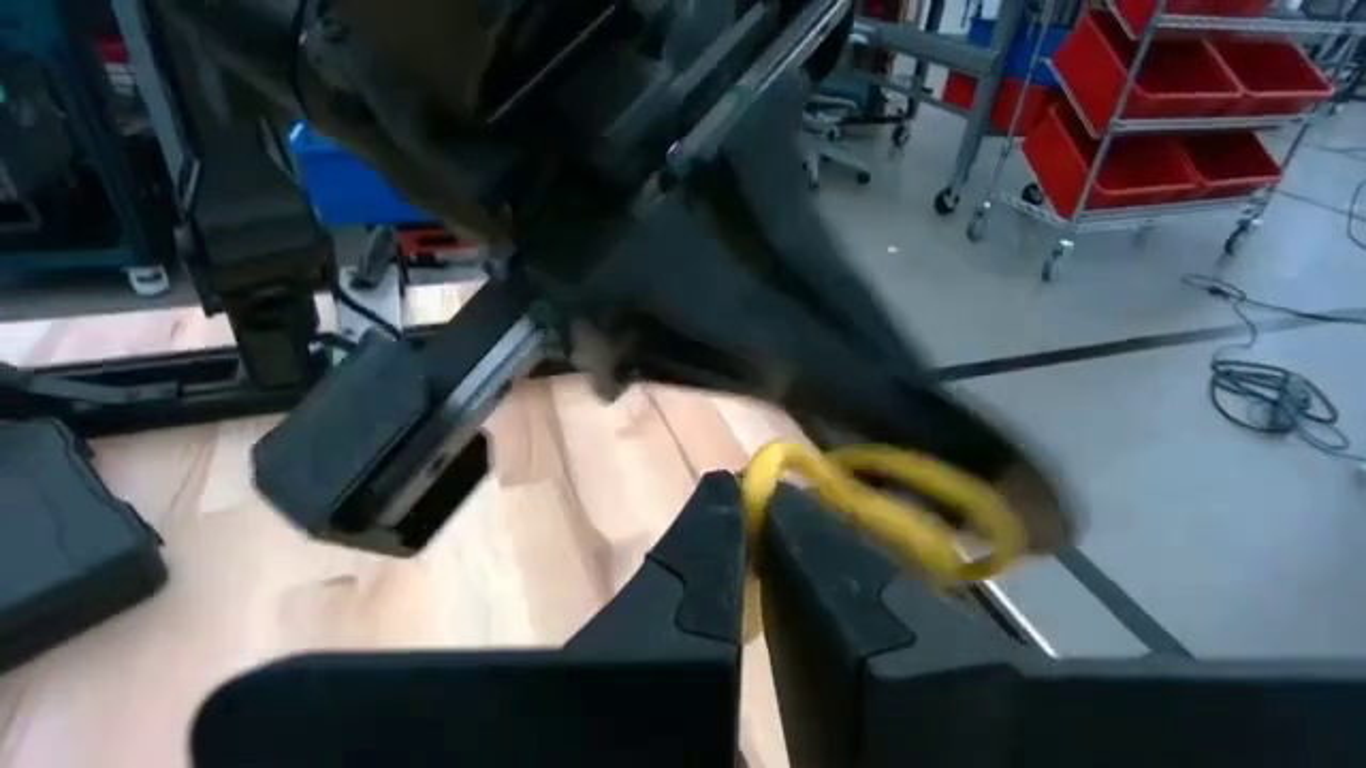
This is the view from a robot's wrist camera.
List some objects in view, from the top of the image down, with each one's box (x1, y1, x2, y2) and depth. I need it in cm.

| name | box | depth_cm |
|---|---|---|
| red plastic bin | [1054, 11, 1242, 134] | 251.7 |
| blue plastic bin | [967, 17, 1071, 90] | 304.8 |
| red plastic bin | [1212, 38, 1334, 115] | 268.0 |
| red plastic bin | [941, 73, 1057, 134] | 321.7 |
| red plastic bin | [1022, 102, 1197, 215] | 266.2 |
| red plastic bin | [1185, 132, 1283, 198] | 283.4 |
| metal wire shelf | [997, 194, 1255, 233] | 270.6 |
| black cable | [1182, 275, 1366, 461] | 206.7 |
| black plastic case | [0, 420, 166, 672] | 34.1 |

